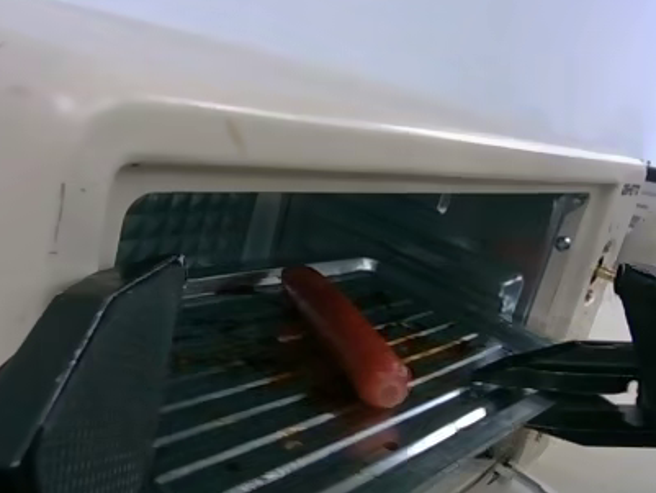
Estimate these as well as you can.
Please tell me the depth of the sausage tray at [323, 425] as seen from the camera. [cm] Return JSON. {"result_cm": 21.3}
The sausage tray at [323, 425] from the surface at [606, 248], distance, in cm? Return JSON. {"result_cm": 20.7}
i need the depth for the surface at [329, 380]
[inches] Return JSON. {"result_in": 9.5}
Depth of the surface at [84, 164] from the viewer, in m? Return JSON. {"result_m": 0.089}
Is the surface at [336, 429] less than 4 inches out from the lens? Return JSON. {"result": false}
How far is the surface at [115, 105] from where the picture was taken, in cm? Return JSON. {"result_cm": 9.1}
